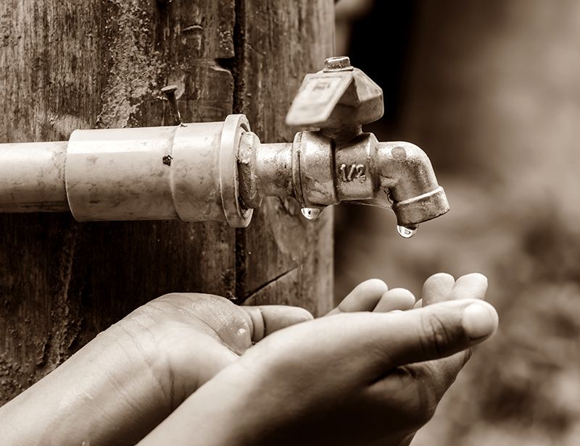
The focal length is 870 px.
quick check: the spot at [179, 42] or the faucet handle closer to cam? Depth-wise, of the spot at [179, 42] and the faucet handle, the nearer is the faucet handle.
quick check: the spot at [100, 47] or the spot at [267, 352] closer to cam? Depth-wise, of the spot at [100, 47] and the spot at [267, 352], the nearer is the spot at [267, 352].
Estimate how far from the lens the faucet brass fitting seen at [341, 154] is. The scene depth at the faucet brass fitting seen at [341, 154] is 15.0 inches.
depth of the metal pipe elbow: The metal pipe elbow lies at roughly 15.0 inches from the camera.
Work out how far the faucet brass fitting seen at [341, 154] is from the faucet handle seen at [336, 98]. distance from the faucet brass fitting seen at [341, 154] to the faucet handle seen at [336, 98] is roughly 1.6 inches
